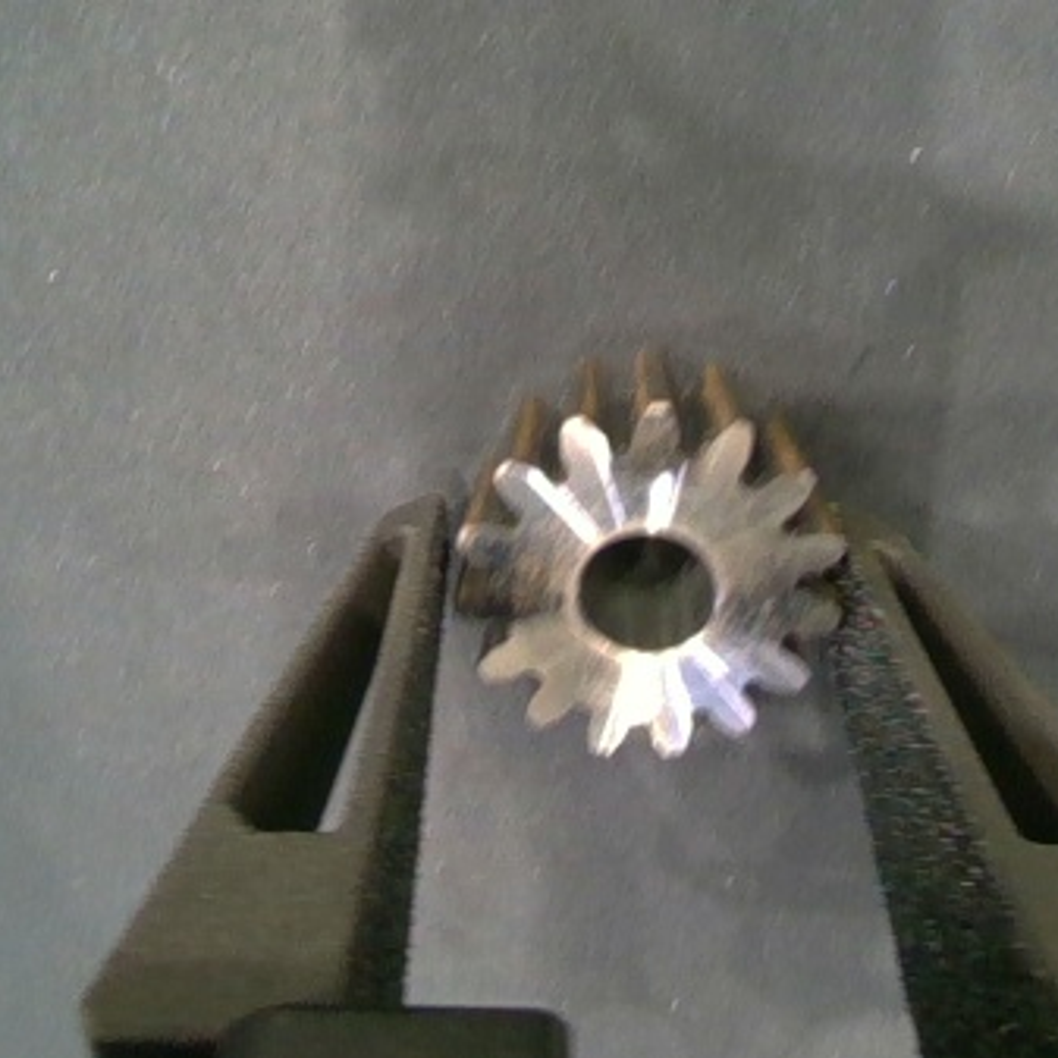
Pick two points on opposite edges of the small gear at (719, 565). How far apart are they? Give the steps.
Real size ≈ 3.7 cm
Endpoints: (507, 602), (841, 544)
Size in pixels = sqrt((841 - 507)^2 + (602 - 544)^2) = 339 px
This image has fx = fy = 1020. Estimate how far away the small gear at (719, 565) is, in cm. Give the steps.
Depth = focal length * real size / size in pixels = 1020 * 3.7 / 339 = 11.1 cm
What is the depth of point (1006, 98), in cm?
11.2
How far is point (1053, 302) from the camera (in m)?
0.121
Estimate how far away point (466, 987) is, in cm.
17.6
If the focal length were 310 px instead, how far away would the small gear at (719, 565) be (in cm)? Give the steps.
Depth = focal length * real size / size in pixels = 310 * 3.7 / 339 = 3.4 cm
